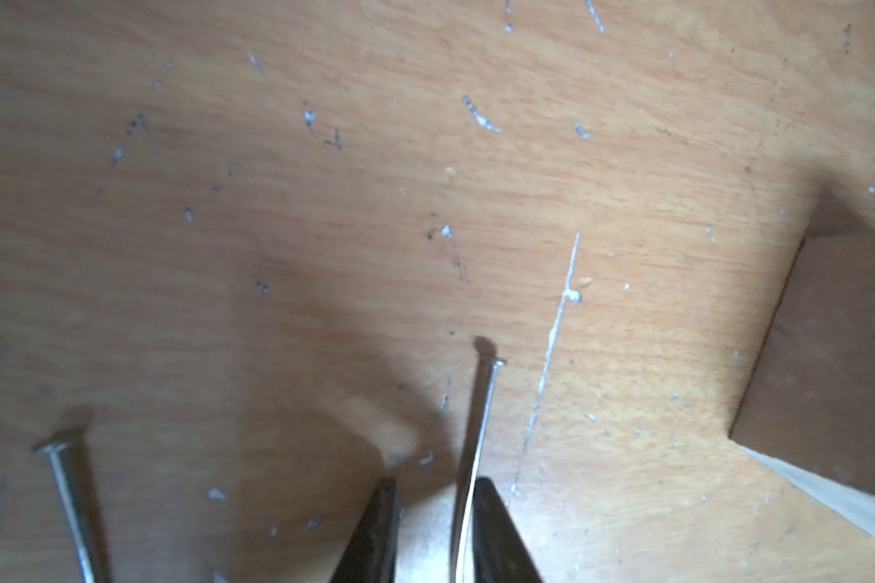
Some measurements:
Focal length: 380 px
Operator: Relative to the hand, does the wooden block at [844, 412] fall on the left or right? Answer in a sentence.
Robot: To center on the wooden block at [844, 412], the arm must translate right.
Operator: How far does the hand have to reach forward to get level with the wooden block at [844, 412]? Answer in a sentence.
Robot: Measured along the approach axis, the fingertips are short of the wooden block at [844, 412] by 0.02 m.
